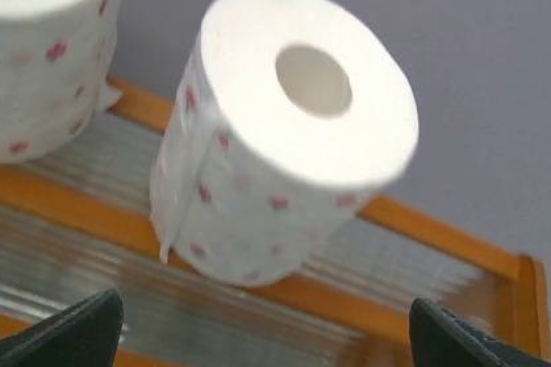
[INFO] the bare white roll seen at 292,124 sideways correction: right by 0.8 centimetres
[INFO] fingertip advance needed to reach the bare white roll seen at 292,124: 9.0 centimetres
